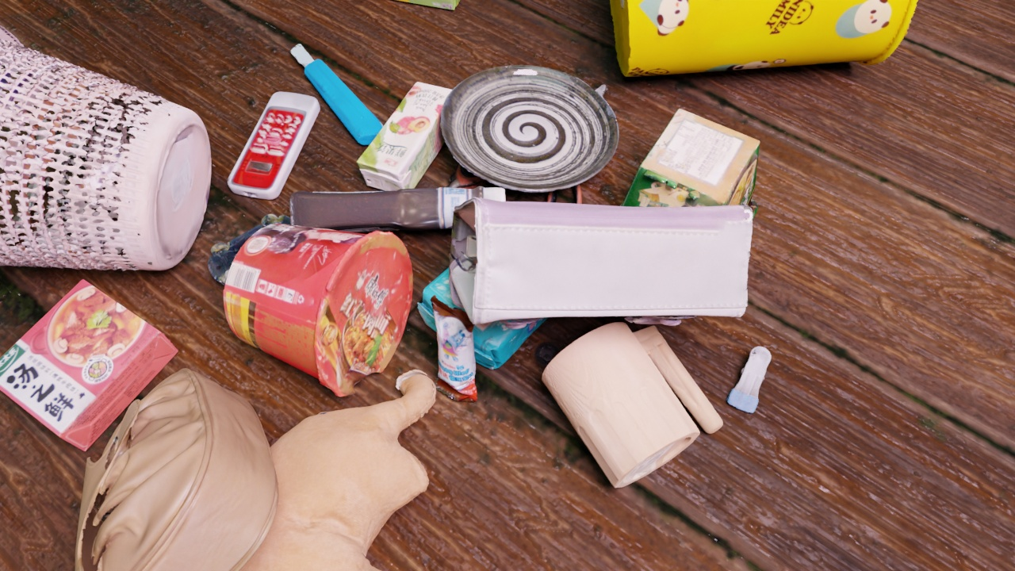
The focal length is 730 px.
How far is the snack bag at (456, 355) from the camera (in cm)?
59.9
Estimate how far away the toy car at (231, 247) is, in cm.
69.3
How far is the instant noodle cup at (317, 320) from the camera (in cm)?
61.3
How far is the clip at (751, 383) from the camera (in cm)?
61.7
